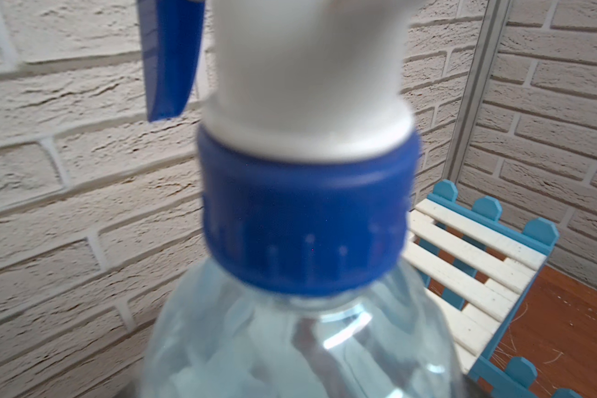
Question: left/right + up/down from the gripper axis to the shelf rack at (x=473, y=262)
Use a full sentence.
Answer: The in-plane displacement from the gripper axis to the shelf rack at (x=473, y=262) amounts to 0.120 m right and 0.038 m down.

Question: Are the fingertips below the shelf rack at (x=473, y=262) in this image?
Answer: Yes.

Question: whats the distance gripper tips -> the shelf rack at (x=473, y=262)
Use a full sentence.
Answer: The gap from the gripper tips to the shelf rack at (x=473, y=262) is around 0.170 m.

